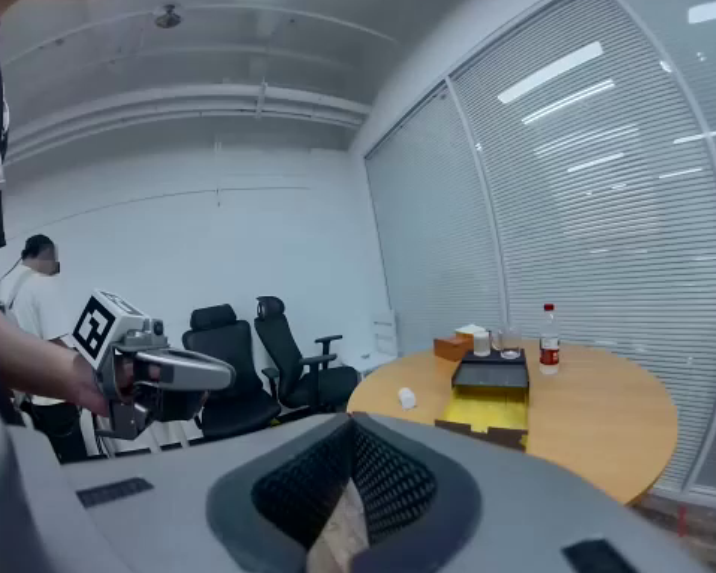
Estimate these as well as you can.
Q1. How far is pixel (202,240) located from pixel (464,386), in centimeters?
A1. 206.3 cm

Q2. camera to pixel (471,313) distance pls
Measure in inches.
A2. 52.2 in

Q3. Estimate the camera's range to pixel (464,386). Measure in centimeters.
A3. 58.8 cm

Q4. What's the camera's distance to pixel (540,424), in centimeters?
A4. 37.2 cm

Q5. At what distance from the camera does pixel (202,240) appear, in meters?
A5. 1.662 m

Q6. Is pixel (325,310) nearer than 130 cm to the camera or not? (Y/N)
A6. N

